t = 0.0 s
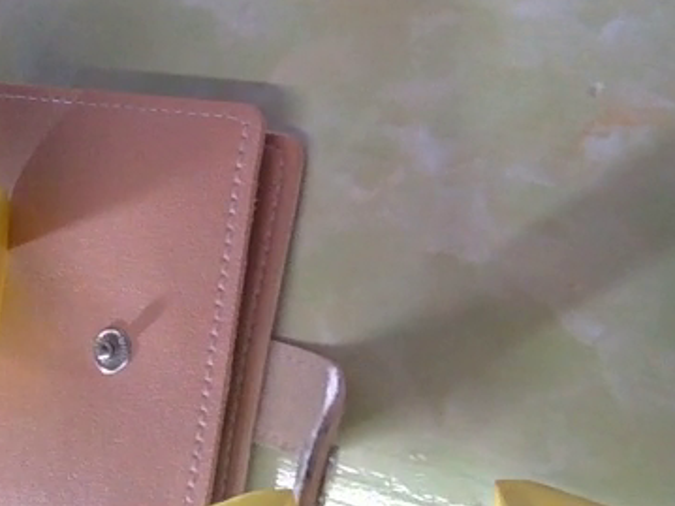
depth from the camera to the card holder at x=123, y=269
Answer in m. 0.159
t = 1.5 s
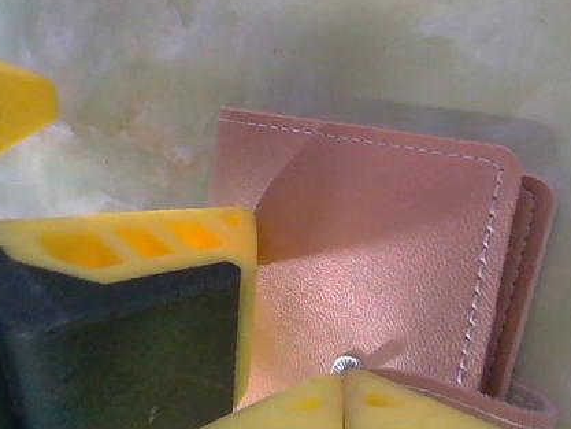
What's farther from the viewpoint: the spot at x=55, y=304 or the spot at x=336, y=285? spot at x=336, y=285
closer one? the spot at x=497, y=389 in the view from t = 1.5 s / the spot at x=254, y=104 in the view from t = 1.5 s spot at x=497, y=389 in the view from t = 1.5 s
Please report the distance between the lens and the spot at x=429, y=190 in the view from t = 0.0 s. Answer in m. 0.139
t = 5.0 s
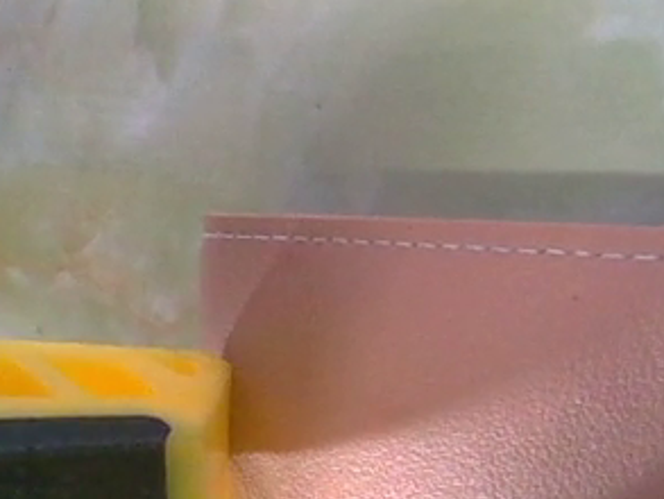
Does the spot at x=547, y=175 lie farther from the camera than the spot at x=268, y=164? no
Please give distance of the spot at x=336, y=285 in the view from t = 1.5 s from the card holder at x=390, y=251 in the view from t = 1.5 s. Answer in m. 0.015
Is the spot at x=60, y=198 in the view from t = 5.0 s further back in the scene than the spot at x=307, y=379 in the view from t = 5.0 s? yes
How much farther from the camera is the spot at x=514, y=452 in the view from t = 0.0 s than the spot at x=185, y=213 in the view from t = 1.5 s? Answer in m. 0.025
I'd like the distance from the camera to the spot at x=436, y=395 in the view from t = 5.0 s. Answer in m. 0.098
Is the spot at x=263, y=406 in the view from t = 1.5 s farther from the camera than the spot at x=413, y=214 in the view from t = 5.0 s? no
